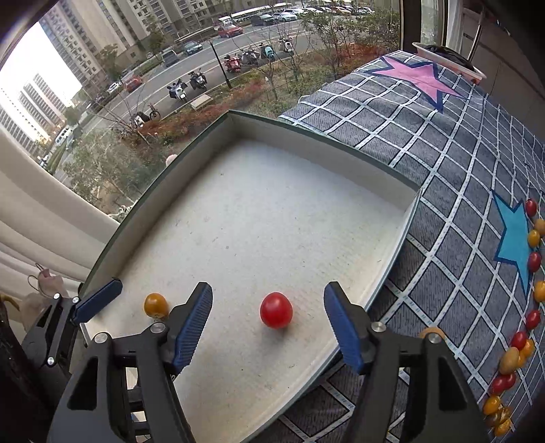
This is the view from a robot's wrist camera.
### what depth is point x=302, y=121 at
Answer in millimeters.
Roughly 218 millimeters

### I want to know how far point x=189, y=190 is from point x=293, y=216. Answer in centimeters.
Roughly 11.4 centimeters

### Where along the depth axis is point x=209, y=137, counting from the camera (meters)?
Roughly 0.199 meters

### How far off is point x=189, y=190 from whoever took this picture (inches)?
Roughly 8.2 inches

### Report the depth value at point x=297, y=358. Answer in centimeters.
Roughly 12.5 centimeters

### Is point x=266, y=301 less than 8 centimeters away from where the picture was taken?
Nope

